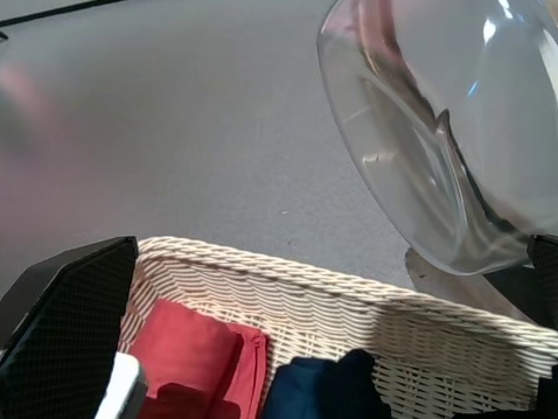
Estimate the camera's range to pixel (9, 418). 6.5 cm
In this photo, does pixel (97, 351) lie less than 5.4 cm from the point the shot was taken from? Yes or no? No
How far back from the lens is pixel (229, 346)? 34.1 cm
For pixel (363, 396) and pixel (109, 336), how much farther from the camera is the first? 20.6 cm
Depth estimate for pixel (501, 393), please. 32.0 cm
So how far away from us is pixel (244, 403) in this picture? 32.7 cm
